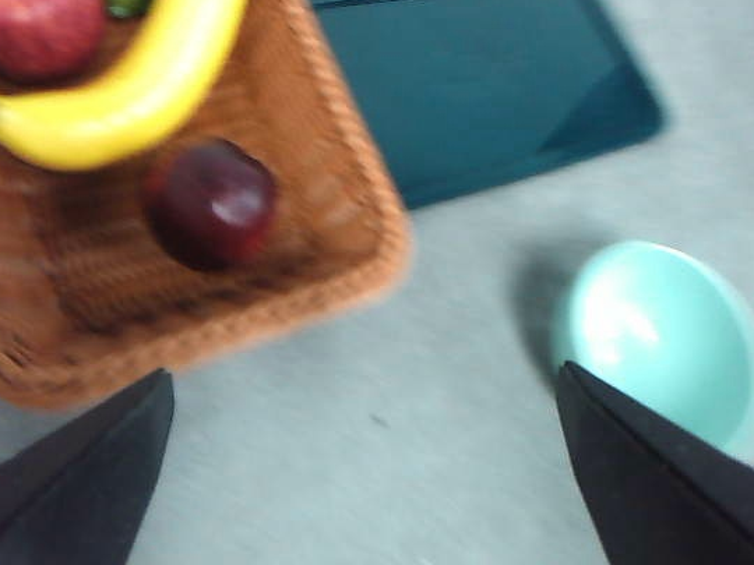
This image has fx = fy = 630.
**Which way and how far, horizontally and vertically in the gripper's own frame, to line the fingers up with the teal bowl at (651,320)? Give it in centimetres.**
18.2 to the right, 12.7 down

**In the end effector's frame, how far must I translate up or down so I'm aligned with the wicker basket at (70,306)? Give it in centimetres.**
6.9 down

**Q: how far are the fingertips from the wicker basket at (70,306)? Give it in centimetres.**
23.1

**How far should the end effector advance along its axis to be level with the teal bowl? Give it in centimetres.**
25.9

